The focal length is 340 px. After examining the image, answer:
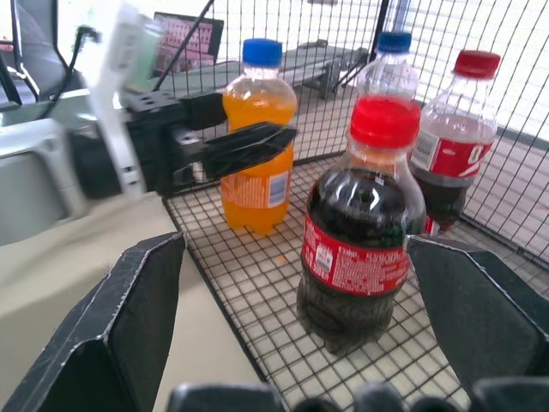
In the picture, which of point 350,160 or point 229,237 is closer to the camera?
point 350,160

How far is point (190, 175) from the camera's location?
22.5cm

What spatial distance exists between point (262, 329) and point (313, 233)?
9.1 cm

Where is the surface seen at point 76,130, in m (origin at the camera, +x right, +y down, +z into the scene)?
(-0.116, -0.045, 0.200)

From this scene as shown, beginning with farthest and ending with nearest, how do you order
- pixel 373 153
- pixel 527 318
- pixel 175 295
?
pixel 373 153, pixel 175 295, pixel 527 318

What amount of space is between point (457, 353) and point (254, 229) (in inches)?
9.44

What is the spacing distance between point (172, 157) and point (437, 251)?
0.566 ft

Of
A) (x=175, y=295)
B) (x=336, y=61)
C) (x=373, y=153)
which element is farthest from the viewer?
(x=336, y=61)

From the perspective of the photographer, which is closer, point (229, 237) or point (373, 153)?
point (373, 153)

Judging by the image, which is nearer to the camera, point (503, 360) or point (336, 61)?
point (503, 360)

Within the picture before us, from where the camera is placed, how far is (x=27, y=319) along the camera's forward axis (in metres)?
0.236

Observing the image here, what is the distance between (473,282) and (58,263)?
1.011ft

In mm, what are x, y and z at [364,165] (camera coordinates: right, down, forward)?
(47, -20, 167)

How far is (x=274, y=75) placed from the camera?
0.259 meters

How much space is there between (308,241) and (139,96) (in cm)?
14.9

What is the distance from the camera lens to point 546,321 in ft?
0.193

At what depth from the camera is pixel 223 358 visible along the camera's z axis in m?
0.216

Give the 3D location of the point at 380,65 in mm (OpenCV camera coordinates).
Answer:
(101, -128, 307)

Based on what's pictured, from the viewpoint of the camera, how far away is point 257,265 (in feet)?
0.934

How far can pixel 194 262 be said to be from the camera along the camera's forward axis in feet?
0.930

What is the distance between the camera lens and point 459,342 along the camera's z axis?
3.03 inches

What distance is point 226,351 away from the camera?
8.65 inches

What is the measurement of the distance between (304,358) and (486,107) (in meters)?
0.232
